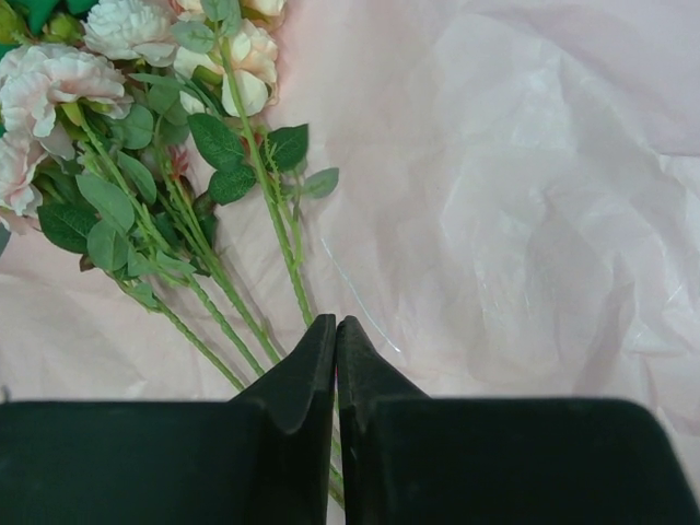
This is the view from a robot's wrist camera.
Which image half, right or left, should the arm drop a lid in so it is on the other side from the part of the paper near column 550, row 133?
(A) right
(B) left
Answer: B
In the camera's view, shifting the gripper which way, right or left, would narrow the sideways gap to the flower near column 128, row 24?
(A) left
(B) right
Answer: A
